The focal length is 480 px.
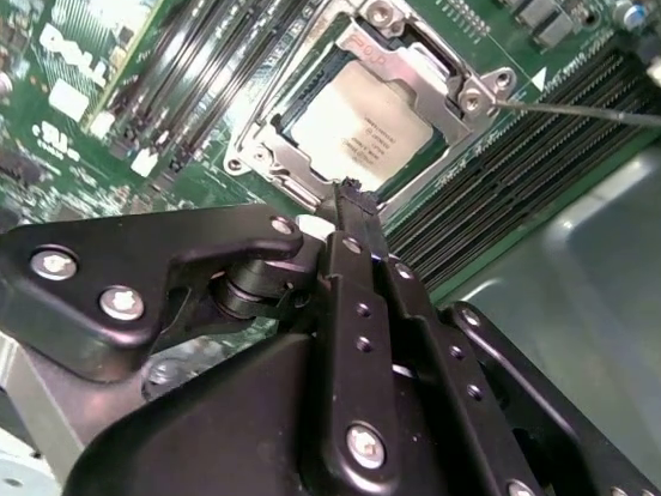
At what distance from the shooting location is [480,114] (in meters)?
0.18

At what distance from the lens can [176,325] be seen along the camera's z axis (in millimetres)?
96

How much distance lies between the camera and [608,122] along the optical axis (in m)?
0.18

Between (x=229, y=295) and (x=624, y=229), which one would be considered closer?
(x=229, y=295)

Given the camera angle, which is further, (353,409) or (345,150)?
(345,150)

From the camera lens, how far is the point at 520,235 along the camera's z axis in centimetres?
21.4

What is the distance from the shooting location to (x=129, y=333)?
66 millimetres

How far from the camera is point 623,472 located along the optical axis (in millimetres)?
90

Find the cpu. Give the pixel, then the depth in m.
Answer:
(364, 135), 0.181 m

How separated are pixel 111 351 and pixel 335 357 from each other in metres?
0.03

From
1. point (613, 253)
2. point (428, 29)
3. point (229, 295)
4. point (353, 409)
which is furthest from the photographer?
point (613, 253)

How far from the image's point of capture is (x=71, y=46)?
171mm

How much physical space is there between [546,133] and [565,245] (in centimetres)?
4.8

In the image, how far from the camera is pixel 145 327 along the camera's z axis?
0.07 metres

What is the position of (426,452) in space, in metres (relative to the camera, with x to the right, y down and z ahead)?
(0.016, 0.033, 0.078)

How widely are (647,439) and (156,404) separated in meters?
0.14

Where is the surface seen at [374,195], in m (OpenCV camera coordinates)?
(0.018, -0.022, 0.200)

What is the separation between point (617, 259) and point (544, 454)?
10.8cm
